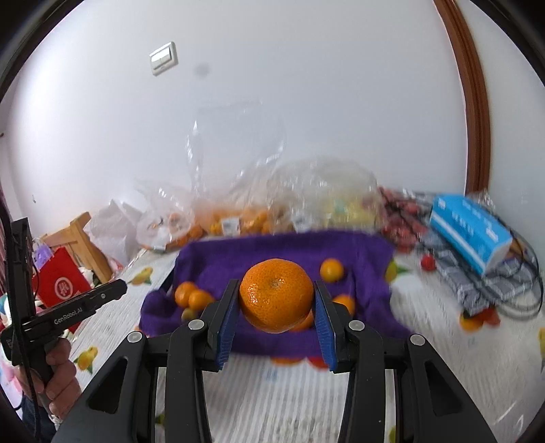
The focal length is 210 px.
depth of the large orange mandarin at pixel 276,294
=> 9.9 cm
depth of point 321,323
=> 9.0 cm
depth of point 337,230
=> 35.1 cm
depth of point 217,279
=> 35.2 cm
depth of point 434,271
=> 25.9 cm
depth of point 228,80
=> 40.3 cm
